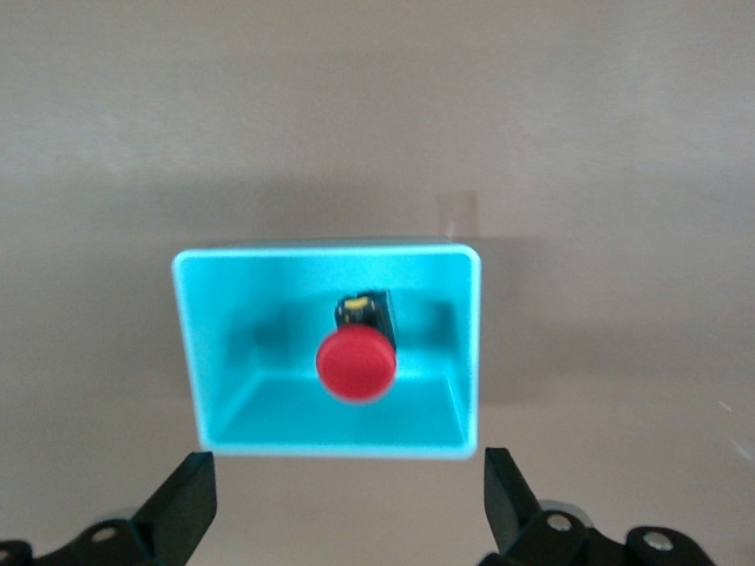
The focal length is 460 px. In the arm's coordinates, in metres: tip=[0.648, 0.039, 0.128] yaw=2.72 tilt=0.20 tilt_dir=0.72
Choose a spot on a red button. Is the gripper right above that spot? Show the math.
Red button: pixel (355, 356)
Going straight down, the gripper lands at: (368, 389)
Gap right in the picture ≈ -0.005 m
Gap up in the picture ≈ 0.016 m
Picture right, in the arm's axes = (cos(yaw), sin(yaw)) = (cos(2.72), sin(2.72)) = (-0.912, 0.409)
Picture up, in the arm's axes = (-sin(yaw), cos(yaw)) = (-0.409, -0.912)
Move = gap right * picture right + gap up * picture up = -0.005 * (-0.912, 0.409) + 0.016 * (-0.409, -0.912) = (-0.002, -0.017) m
Goal = tip + move = (0.648, 0.039) + (-0.002, -0.017) = (0.646, 0.022) m
Distance to move = sqrt((-0.002)^2 + (-0.017)^2) = 0.017 m
Lined up (within 0.02 m)? 0.017 < 0.02, so yes
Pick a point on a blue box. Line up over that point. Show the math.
Blue box: pixel (255, 305)
Going straight down, the gripper lands at: (368, 389)
Gap right in the picture ≈ -0.079 m
Gap up in the picture ≈ 0.017 m
Picture right, in the arm's axes = (cos(yaw), sin(yaw)) = (cos(2.72), sin(2.72)) = (-0.912, 0.409)
Picture up, in the arm's axes = (-sin(yaw), cos(yaw)) = (-0.409, -0.912)
Move = gap right * picture right + gap up * picture up = -0.079 * (-0.912, 0.409) + 0.017 * (-0.409, -0.912) = (0.065, -0.048) m
Goal = tip + move = (0.648, 0.039) + (0.065, -0.048) = (0.713, -0.009) m
Distance to move = sqrt(0.065^2 + (-0.048)^2) = 0.081 m
Lined up before the move (within 0.02 m)? 0.081 >= 0.02, so no
